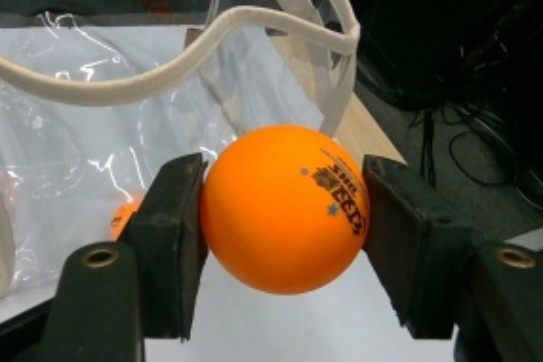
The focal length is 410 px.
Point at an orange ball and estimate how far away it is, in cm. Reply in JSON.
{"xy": [284, 206], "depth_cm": 8.5}
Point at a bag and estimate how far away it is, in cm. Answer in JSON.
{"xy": [143, 44], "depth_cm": 45.8}
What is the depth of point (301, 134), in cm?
9.7
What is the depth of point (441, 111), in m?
1.710
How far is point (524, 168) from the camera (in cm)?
155.6
